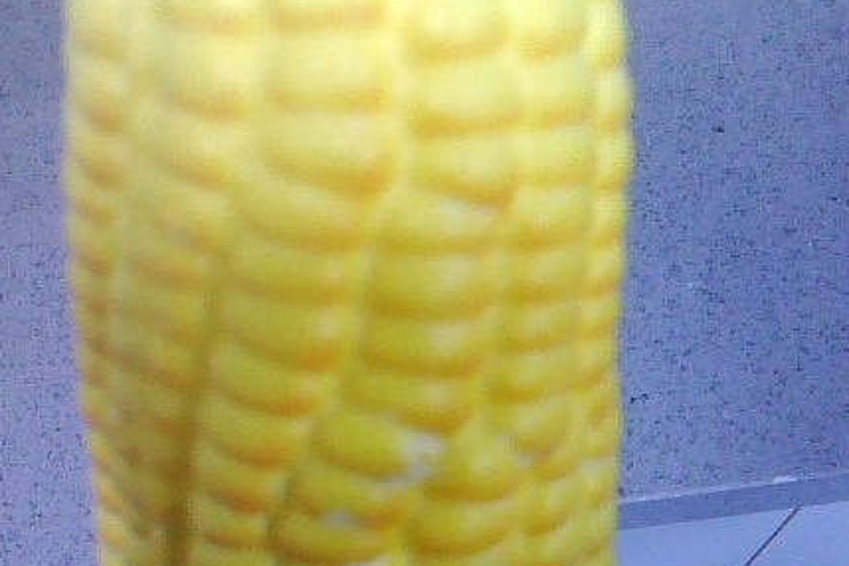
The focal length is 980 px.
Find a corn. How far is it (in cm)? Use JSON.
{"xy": [347, 173], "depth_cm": 7.2}
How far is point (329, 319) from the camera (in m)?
0.075
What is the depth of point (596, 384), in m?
0.084
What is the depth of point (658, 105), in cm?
52.5
